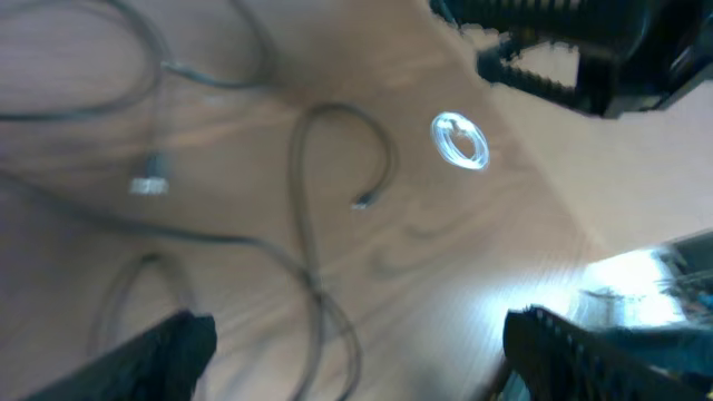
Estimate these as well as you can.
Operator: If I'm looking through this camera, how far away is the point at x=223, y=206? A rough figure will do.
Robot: roughly 13 in
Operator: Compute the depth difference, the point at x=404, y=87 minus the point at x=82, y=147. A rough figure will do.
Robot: roughly 12 in
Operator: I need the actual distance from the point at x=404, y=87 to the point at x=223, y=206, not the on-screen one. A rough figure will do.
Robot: roughly 15 in
